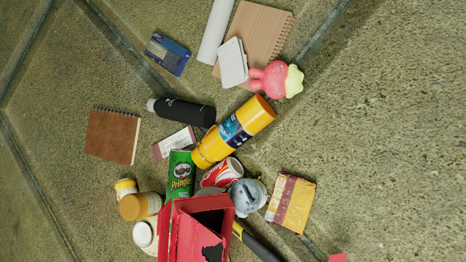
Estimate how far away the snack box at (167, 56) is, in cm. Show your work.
Opposite edges: (148, 43), (185, 65)
True span ~ 12.7 cm
Apparent span = sqrt((185 - 148)**2 + (65 - 43)**2) = 43 px
Focal length ~ 330 px
Depth = focal length * true span / apparent span = 330 * 12.7 / 43 = 97.5 cm
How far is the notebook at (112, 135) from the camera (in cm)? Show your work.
Opposite edges: (116, 108), (107, 160)
True span ~ 16.9 cm
Apparent span = sqrt((116 - 107)**2 + (160 - 108)**2) = 53 px
Depth = focal length * true span / apparent span = 330 * 16.9 / 53 = 105.2 cm
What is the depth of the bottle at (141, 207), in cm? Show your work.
Opposite edges: (118, 209), (163, 202)
True span ~ 12.2 cm
Apparent span = sqrt((163 - 118)**2 + (209 - 202)**2) = 46 px
Depth = focal length * true span / apparent span = 330 * 12.2 / 46 = 87.5 cm
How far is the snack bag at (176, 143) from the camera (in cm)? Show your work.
Opposite edges: (152, 154), (193, 133)
True span ~ 13.2 cm
Apparent span = sqrt((193 - 152)**2 + (154 - 133)**2) = 46 px
Depth = focal length * true span / apparent span = 330 * 13.2 / 46 = 94.7 cm
